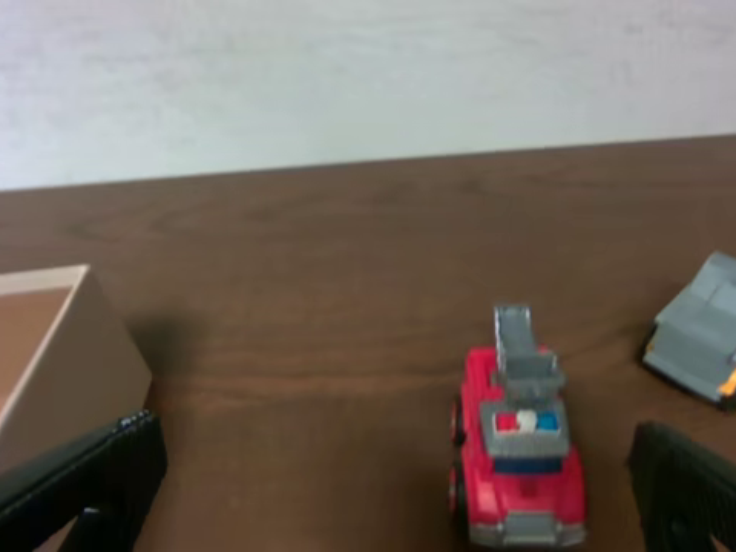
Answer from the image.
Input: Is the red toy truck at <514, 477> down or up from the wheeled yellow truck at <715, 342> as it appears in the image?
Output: Down.
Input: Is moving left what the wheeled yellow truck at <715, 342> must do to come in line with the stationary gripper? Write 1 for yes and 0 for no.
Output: 1
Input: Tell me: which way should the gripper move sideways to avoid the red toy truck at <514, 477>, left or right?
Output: Left.
